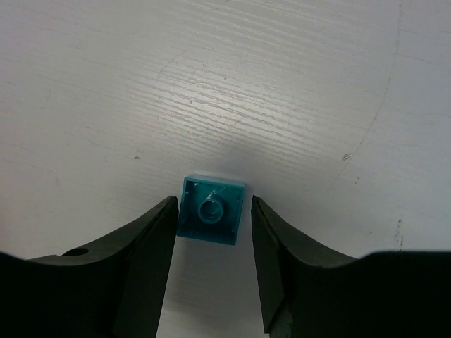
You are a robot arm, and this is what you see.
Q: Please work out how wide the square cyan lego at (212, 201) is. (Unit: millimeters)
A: 31 mm
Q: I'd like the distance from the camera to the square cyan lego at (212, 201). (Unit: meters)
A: 0.144 m
